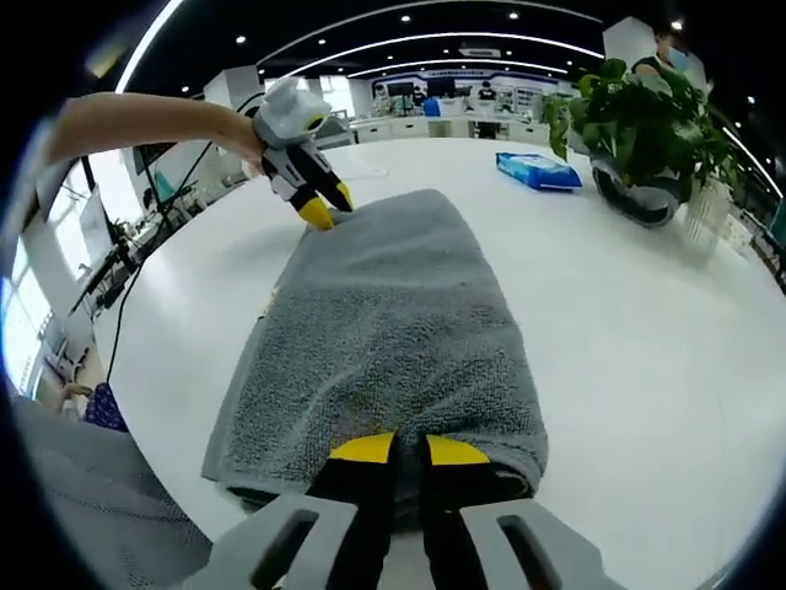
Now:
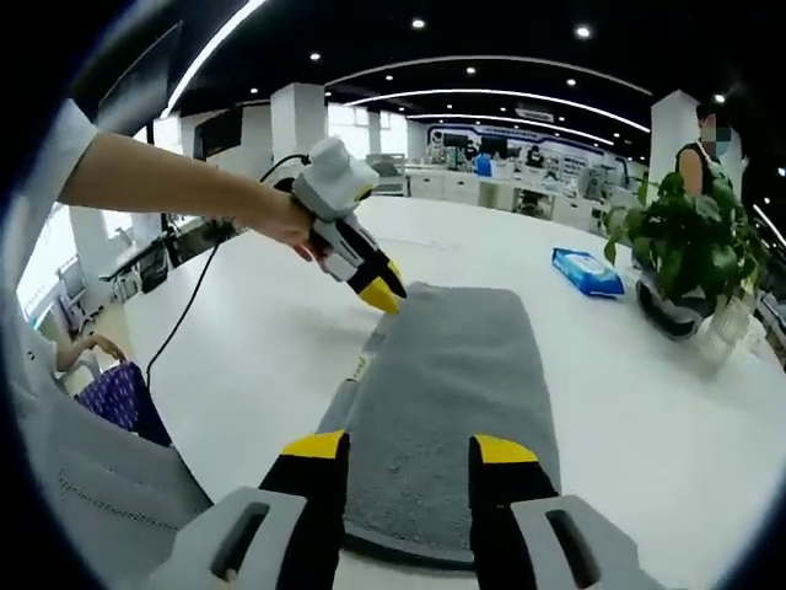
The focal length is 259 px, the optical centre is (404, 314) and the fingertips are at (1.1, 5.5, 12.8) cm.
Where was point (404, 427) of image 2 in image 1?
[315, 344]
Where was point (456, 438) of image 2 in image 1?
[369, 341]
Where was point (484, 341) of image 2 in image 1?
[408, 234]
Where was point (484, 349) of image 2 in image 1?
[407, 242]
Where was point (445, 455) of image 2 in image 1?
[355, 366]
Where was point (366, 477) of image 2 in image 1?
[274, 416]
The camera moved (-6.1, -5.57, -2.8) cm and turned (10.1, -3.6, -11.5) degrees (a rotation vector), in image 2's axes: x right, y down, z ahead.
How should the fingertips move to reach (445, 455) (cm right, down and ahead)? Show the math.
In image 1: (355, 366)
Lens distortion: significant, but it mostly cancels in the depth
With the camera's turn undone = (355, 366) rotated by (-10.1, 3.6, 11.5) degrees = (355, 405)
Parallax in x = 355 - 445 = -90 px
Pixels from centre = 355 - 404 = -49 px
Depth = (focal length × move right - pixels from centre × move ahead) / parallax = (259 × (-6.1) - (-49) × (-2.8)) / (-90) = (-1579.9 - 137.2) / (-90) = -1717.1 / (-90) = 19.1 cm
Right of the camera ≈ 3.4 cm
Down from the camera ≈ 11.7 cm
Offset = (right, down, depth) - fingertips = (3.4, 11.7, 19.1) - (1.1, 5.5, 12.8) = (2.3, 6.2, 6.3) cm
If I closed now, would that point be between the fingertips? no
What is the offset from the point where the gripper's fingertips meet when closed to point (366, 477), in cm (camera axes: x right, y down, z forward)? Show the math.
In image 1: (274, 416)
Lens distortion: too large to triangulate
Depth by eye ≈ 16.6 cm
Right of the camera ≈ -2.8 cm
Down from the camera ≈ 12.3 cm
Offset = (right, down, depth) - fingertips = (-2.8, 12.3, 16.6) - (1.1, 5.5, 12.8) = (-3.9, 6.8, 3.8) cm
If I closed now, would that point be between the fingertips? no
